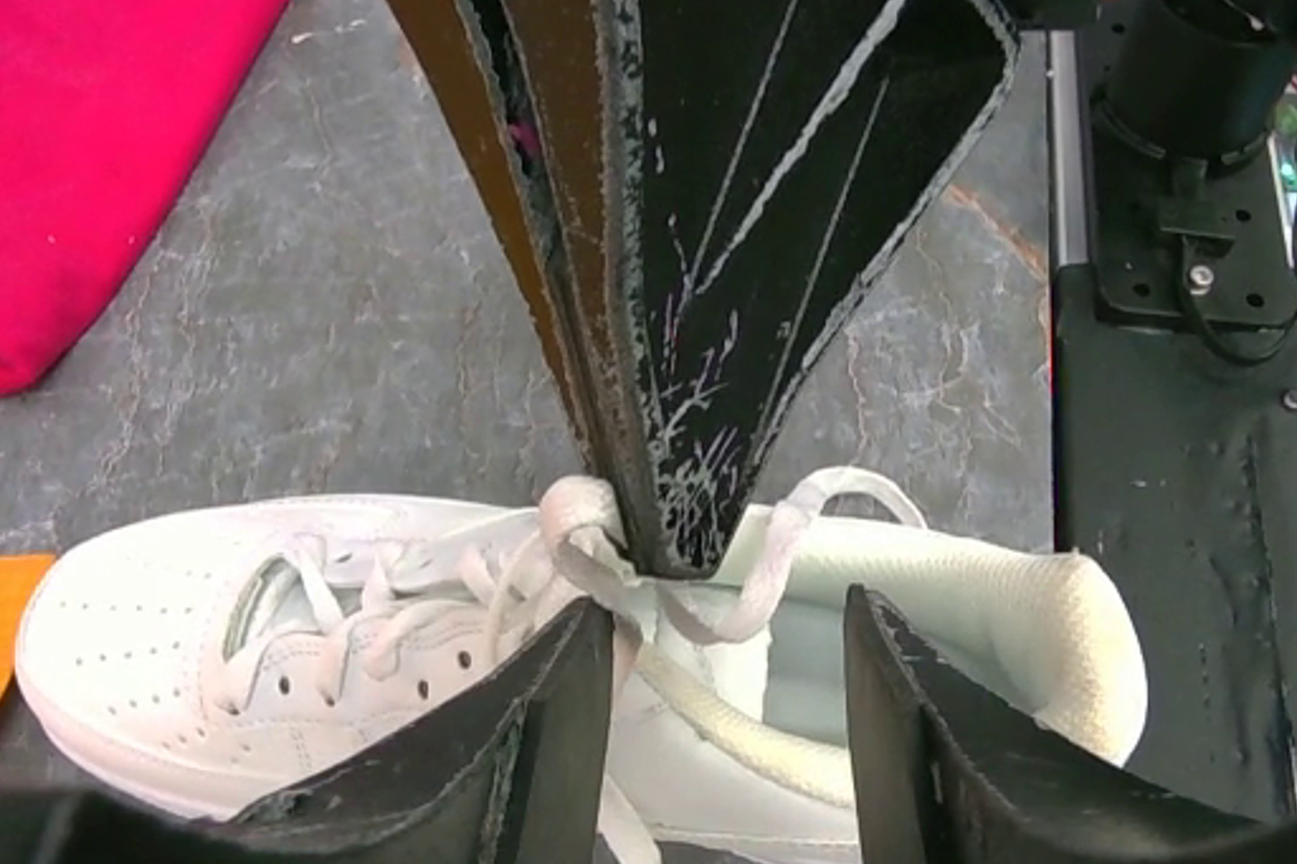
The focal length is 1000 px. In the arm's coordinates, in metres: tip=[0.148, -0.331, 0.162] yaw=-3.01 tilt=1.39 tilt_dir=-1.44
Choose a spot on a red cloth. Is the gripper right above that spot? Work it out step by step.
Red cloth: pixel (97, 19)
Going straight down, the gripper lands at: (727, 615)
Error right in the picture: about -0.271 m
Error up in the picture: about 0.321 m
Picture right, in the arm's axes = (cos(yaw), sin(yaw)) = (cos(-3.01), sin(-3.01)) = (-0.991, -0.131)
Picture up, in the arm's axes = (-sin(yaw), cos(yaw)) = (0.131, -0.991)
Move = error right * picture right + error up * picture up = -0.271 * (-0.991, -0.131) + 0.321 * (0.131, -0.991) = (0.311, -0.283) m
New position = tip + move = (0.148, -0.331) + (0.311, -0.283) = (0.459, -0.614) m
Length of the move = sqrt(0.311^2 + (-0.283)^2) = 0.420 m
Lined up (within 0.02 m)? 0.420 >= 0.02, so no
